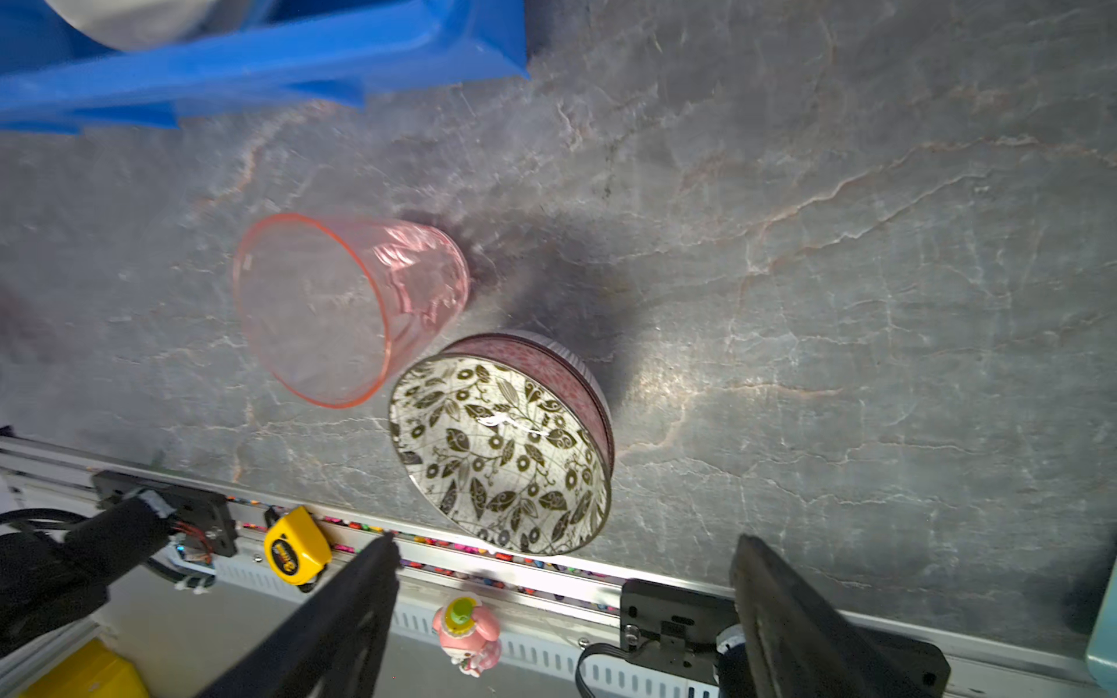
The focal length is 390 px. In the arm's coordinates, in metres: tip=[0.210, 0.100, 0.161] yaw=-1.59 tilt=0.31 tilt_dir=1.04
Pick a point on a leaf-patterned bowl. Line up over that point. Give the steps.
Leaf-patterned bowl: at (501, 447)
Going straight down, the gripper lands at: (629, 345)
Error right in the picture ≈ -0.072 m
Error up in the picture ≈ -0.058 m
Picture right, in the arm's axes = (cos(yaw), sin(yaw)) = (cos(-1.59), sin(-1.59)) = (-0.019, -1.000)
Picture up, in the arm's axes = (-sin(yaw), cos(yaw)) = (1.000, -0.019)
Move = error right * picture right + error up * picture up = -0.072 * (-0.019, -1.000) + (-0.058) * (1.000, -0.019) = (-0.057, 0.073) m
New position = tip + move = (0.210, 0.100) + (-0.057, 0.073) = (0.153, 0.173) m
Length of the move = sqrt((-0.057)^2 + 0.073^2) = 0.093 m
Lined up before the move (within 0.02 m)? 0.093 >= 0.02, so no
